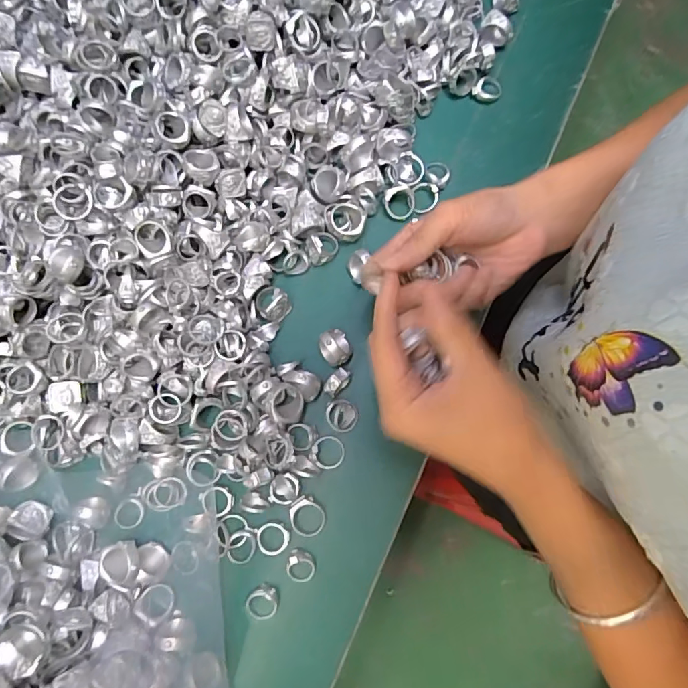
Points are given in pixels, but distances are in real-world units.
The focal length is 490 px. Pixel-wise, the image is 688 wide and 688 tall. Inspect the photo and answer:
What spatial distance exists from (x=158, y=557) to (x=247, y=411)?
0.119m

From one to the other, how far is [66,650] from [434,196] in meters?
0.412

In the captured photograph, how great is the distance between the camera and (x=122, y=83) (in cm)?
37.0

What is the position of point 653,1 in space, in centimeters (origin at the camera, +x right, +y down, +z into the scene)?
(89.8, -99.6, 144.2)

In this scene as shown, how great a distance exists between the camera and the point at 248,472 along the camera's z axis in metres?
0.345

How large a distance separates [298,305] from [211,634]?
24.2 centimetres

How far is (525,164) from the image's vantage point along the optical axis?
398mm

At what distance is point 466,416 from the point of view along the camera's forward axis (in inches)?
9.33

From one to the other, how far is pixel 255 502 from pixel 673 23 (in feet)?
6.168

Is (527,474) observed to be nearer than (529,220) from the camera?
Yes

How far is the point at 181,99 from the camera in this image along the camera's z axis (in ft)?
1.216

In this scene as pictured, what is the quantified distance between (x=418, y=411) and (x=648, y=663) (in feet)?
0.600

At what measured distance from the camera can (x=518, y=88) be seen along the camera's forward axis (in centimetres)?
41.2

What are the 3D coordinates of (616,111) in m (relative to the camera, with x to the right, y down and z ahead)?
(0.740, -0.632, 1.346)

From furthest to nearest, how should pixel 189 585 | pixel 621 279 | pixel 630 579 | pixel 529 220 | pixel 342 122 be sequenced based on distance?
1. pixel 342 122
2. pixel 189 585
3. pixel 529 220
4. pixel 630 579
5. pixel 621 279

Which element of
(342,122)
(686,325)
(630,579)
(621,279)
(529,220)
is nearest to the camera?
(686,325)

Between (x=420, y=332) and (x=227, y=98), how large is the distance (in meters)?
0.246

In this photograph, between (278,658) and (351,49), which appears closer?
(278,658)

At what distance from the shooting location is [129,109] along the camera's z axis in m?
0.356

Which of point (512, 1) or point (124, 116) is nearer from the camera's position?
point (124, 116)

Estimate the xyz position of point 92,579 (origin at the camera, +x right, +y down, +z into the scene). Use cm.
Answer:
(-17.1, 15.9, 32.5)

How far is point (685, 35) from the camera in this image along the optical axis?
1516 mm

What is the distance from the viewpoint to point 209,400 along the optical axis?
35.4cm
